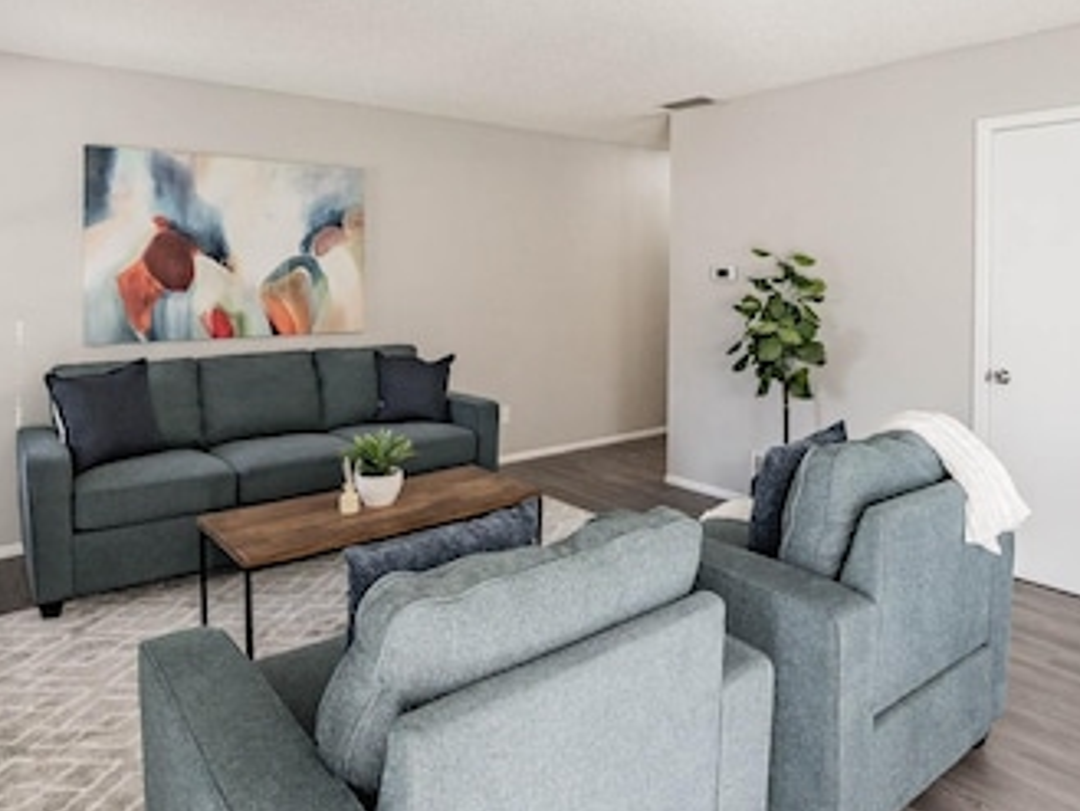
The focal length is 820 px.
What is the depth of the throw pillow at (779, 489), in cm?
222.1
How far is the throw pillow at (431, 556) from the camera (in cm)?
158.6
